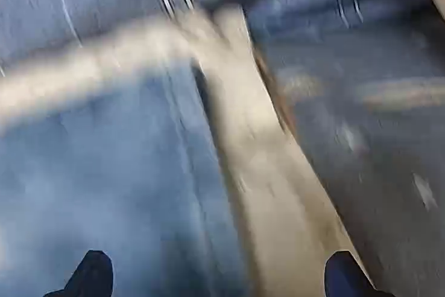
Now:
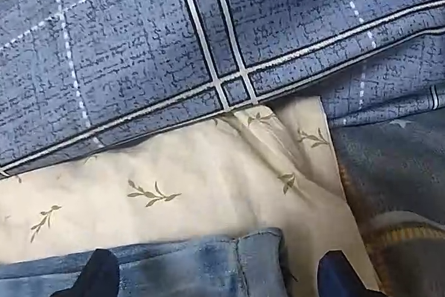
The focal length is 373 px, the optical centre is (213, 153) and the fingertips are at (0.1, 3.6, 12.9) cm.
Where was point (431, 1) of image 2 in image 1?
out of view
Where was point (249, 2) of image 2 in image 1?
out of view
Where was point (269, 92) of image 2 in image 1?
[202, 2]
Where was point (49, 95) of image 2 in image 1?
[41, 6]
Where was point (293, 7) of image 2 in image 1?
out of view
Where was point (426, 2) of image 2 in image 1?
out of view
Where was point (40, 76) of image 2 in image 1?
out of view
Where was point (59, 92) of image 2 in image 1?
[49, 4]
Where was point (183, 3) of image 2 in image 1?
out of view
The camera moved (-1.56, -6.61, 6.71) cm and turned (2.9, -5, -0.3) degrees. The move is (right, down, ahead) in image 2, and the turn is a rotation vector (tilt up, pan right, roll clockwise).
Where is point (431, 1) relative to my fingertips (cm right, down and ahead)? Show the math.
In image 1: out of view, so can't triangulate
Estimated depth ≈ 17.6 cm
Right of the camera ≈ 12.6 cm
Down from the camera ≈ -8.8 cm
From the fingertips = (right, down, depth) - fingertips = (12.6, -8.8, 17.6) - (0.1, 3.6, 12.9) = (12.5, -12.4, 4.7) cm
Between the fingers? no
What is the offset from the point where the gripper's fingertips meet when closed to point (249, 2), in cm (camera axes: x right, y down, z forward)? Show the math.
In image 1: out of view, so can't triangulate
Estimated depth ≈ 17.7 cm
Right of the camera ≈ 1.8 cm
Down from the camera ≈ -7.6 cm
From the fingertips = (right, down, depth) - fingertips = (1.8, -7.6, 17.7) - (0.1, 3.6, 12.9) = (1.7, -11.2, 4.8) cm
Between the fingers? no
